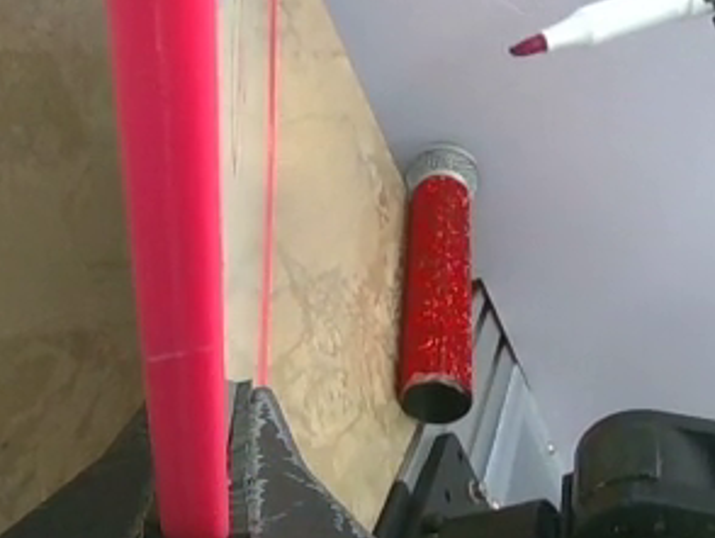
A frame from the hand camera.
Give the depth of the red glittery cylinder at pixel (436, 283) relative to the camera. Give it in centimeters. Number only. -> 57.3
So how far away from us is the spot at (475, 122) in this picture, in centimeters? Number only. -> 67.4
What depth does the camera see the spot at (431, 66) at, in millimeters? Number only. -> 664
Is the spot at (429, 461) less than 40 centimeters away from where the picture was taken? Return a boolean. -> false
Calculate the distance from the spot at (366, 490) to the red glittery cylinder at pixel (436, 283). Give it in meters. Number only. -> 0.160
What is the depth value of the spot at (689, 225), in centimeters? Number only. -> 67.2
